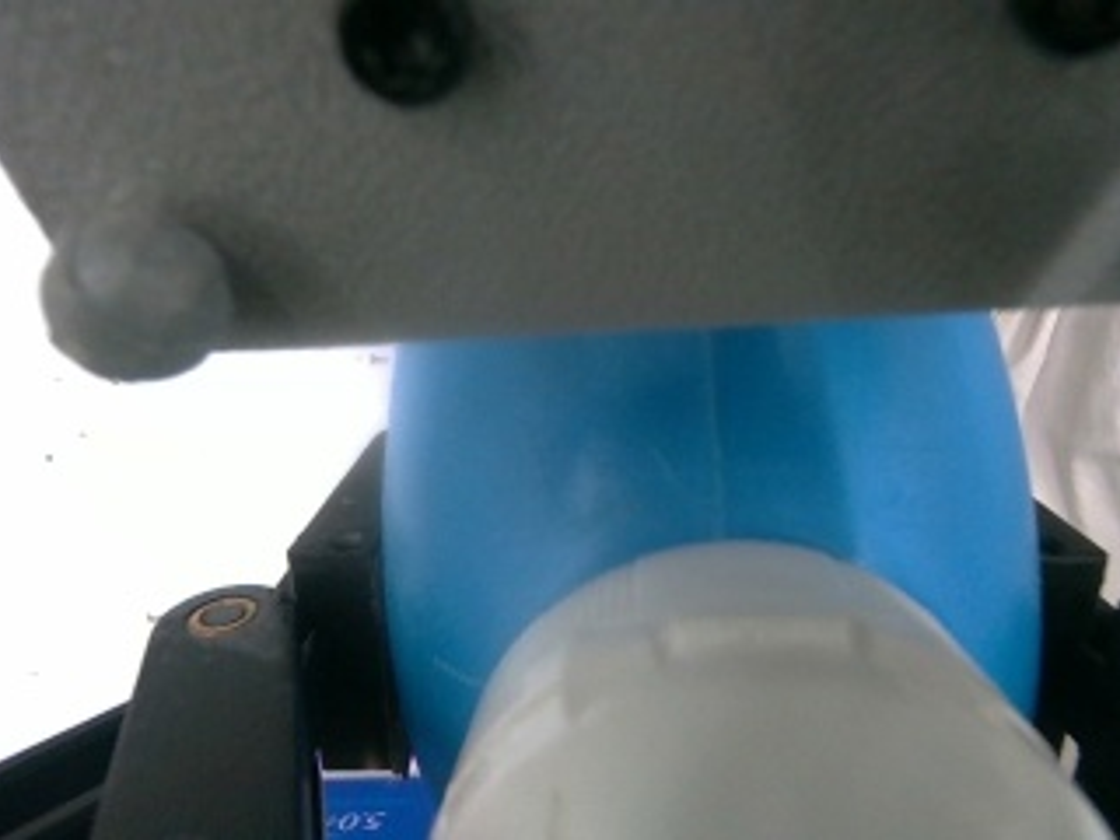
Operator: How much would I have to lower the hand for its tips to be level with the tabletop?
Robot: 19.0 centimetres.
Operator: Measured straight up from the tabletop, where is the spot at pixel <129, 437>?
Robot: 0.0 centimetres.
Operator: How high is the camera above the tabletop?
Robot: 30.1 centimetres.
